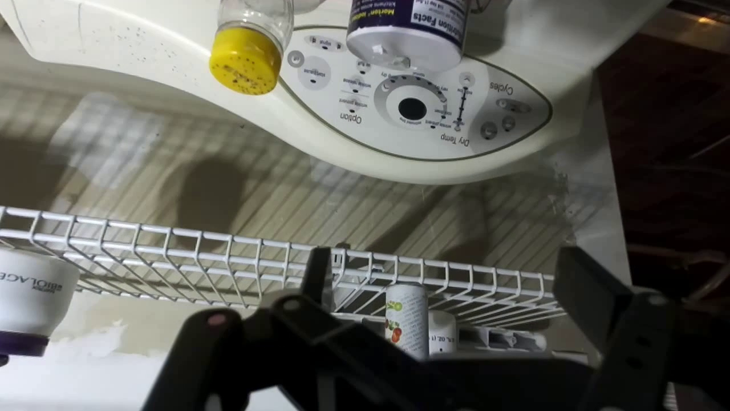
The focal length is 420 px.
- distance from camera to the spot at (19,146) in meters? Round it.
= 0.65
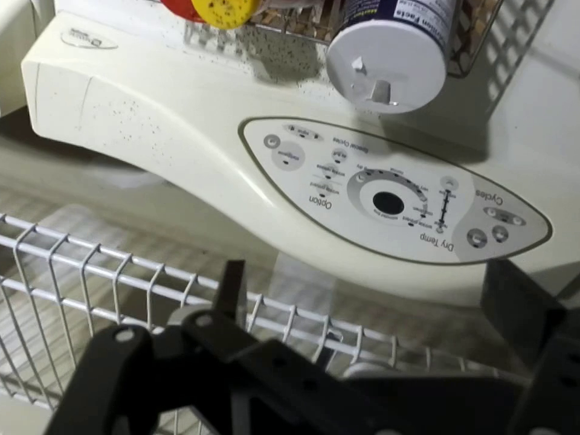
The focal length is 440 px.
- distance from camera to the spot at (63,102) in meters? Round it.
= 0.51
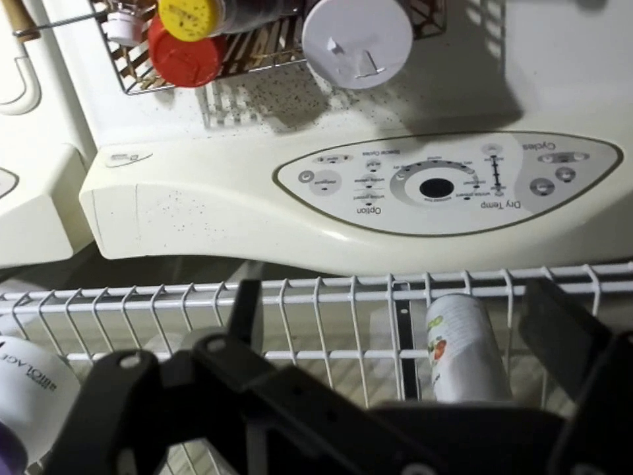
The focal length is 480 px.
- distance from camera to the spot at (93,414) in meters? Round it.
= 0.09
